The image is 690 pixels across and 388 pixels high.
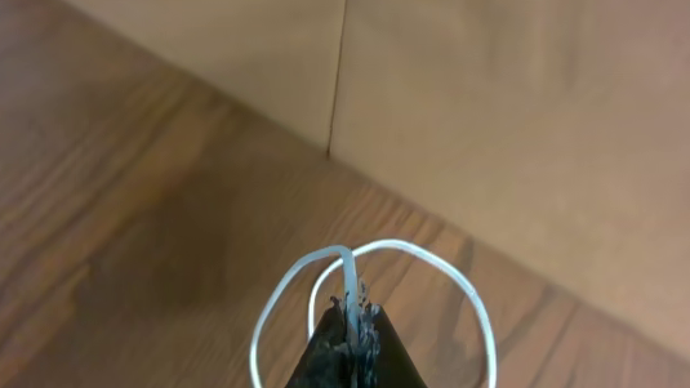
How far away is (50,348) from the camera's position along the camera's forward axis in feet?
0.77

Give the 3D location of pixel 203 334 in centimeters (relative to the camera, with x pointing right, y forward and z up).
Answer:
(-8.4, 24.7, -8.3)

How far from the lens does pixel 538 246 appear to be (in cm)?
26.7

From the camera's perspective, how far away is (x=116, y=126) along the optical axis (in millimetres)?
308

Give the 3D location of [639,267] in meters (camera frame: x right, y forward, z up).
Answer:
(0.165, 0.233, -0.041)

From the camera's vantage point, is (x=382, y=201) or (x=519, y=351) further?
(x=382, y=201)

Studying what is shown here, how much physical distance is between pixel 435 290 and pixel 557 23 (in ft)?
0.58

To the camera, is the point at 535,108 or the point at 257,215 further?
the point at 257,215

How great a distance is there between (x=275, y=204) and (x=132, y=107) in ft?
0.45

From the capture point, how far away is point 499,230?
27.5cm

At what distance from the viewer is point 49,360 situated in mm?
231

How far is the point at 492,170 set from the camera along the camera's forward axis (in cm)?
23.7

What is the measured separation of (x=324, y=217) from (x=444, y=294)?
0.10 meters

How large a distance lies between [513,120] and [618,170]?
52mm

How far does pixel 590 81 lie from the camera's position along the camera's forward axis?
16.8cm

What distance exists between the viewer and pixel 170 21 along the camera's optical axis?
0.29m

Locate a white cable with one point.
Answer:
(391, 245)

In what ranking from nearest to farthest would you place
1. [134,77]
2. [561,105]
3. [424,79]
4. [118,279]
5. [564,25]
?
[564,25] < [561,105] < [424,79] < [118,279] < [134,77]
